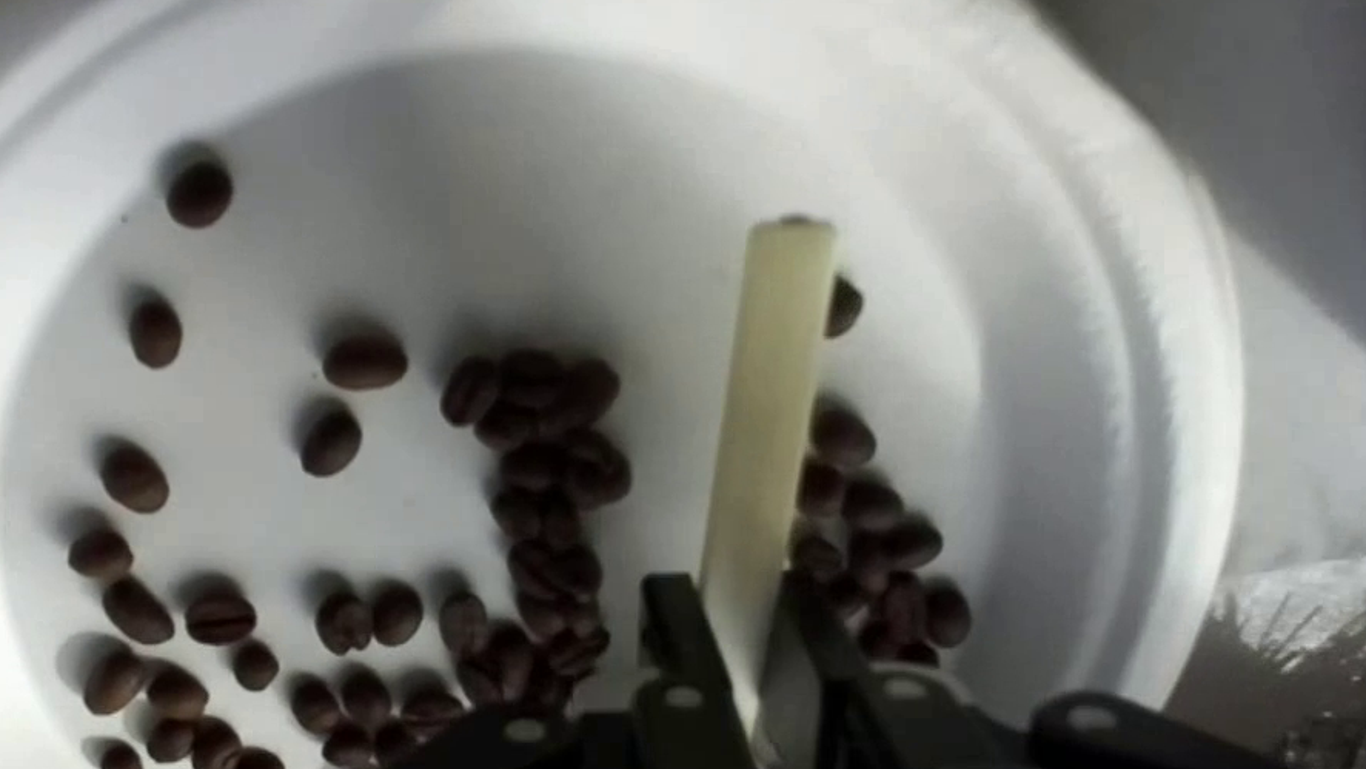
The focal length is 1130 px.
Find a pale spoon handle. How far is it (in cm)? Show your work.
Pixel: (770, 401)
Endpoints: (718, 450), (802, 462)
Apparent size = √((802 − 718)² + (462 − 450)²) = 85 px
Real size ≈ 1.1 cm
Depth = focal length × real size ÷ apparent size = 1130 × 1.1 ÷ 85 = 14.6 cm
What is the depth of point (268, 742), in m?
0.195
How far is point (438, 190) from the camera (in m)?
0.158
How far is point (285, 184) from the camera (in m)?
0.155
